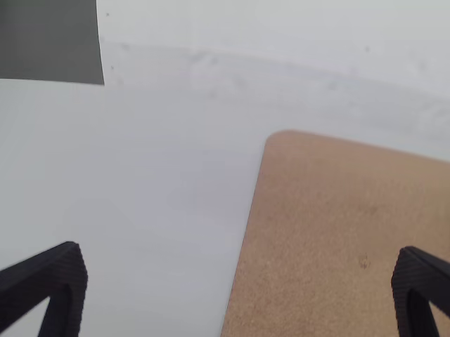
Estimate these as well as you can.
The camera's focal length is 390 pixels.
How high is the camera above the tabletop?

about 310 millimeters

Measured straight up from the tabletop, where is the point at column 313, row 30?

about 93 millimeters

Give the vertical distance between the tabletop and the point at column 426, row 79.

about 58 millimeters

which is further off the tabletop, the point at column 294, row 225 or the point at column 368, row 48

the point at column 368, row 48

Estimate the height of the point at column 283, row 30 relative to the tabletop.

about 82 millimeters

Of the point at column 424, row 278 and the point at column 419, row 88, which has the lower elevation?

the point at column 419, row 88

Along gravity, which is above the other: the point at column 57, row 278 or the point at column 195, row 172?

the point at column 57, row 278

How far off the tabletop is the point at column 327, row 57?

about 51 millimeters

